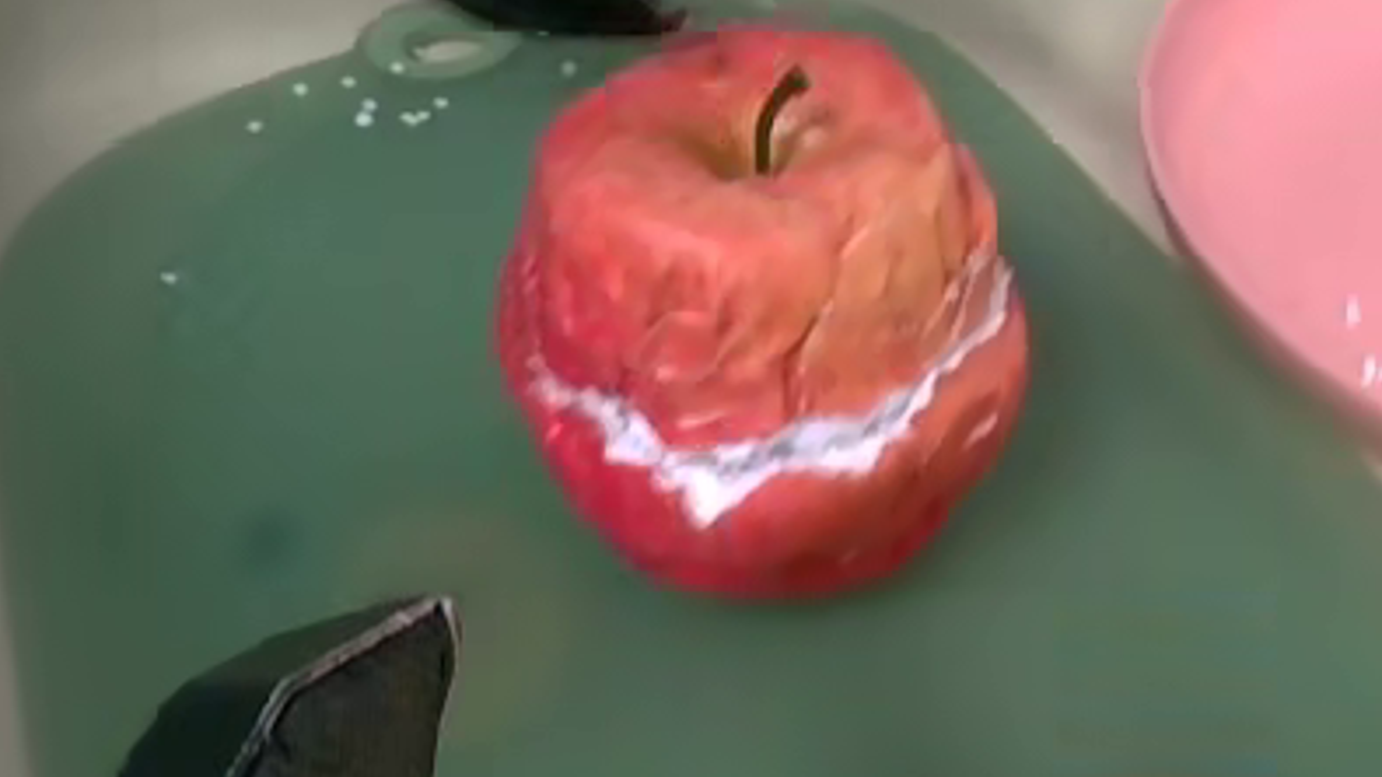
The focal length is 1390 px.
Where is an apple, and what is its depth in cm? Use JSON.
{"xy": [764, 344], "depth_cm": 17.5}
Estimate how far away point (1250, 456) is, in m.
0.236
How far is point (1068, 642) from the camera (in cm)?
21.3
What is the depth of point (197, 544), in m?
0.225
